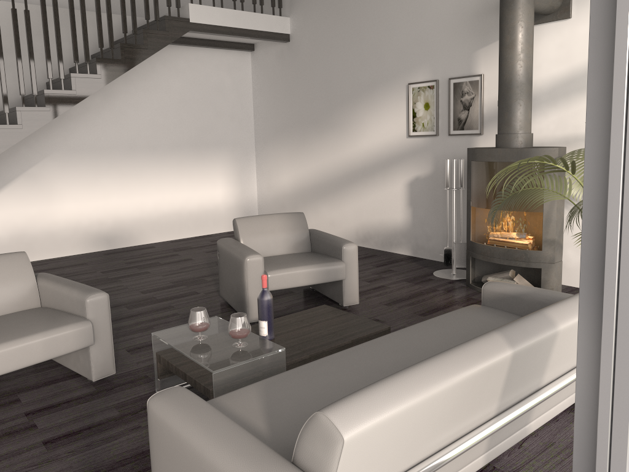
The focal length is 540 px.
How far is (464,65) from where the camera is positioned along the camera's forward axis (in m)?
5.39

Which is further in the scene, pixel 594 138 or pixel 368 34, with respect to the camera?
pixel 368 34

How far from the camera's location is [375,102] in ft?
20.9

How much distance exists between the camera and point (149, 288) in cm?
517

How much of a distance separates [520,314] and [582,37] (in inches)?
111

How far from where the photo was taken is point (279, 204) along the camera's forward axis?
8091 millimetres

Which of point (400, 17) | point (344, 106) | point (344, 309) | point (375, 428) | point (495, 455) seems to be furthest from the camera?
point (344, 106)

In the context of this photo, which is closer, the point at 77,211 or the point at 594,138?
the point at 594,138

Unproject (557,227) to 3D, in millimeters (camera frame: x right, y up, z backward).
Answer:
(1902, -100, -4262)

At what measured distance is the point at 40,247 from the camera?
6.61 m

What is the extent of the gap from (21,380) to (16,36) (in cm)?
369

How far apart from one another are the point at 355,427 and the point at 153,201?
21.7 ft

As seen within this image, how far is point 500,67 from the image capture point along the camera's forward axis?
14.5 ft

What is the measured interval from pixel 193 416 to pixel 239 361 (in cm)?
89

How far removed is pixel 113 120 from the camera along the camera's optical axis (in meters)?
7.03

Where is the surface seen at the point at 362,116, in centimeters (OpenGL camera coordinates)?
(57, 119, -656)

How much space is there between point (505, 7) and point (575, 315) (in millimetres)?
3097

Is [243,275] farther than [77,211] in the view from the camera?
No

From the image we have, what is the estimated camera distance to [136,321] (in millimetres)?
4233

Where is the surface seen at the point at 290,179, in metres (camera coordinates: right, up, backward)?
(-0.34, 0.51, -7.81)

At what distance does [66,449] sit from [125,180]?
5.14 meters

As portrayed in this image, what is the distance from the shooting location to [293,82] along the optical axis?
752 cm

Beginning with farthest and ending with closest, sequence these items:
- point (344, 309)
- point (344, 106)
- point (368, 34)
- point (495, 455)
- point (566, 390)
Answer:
point (344, 106) > point (368, 34) > point (344, 309) > point (566, 390) > point (495, 455)
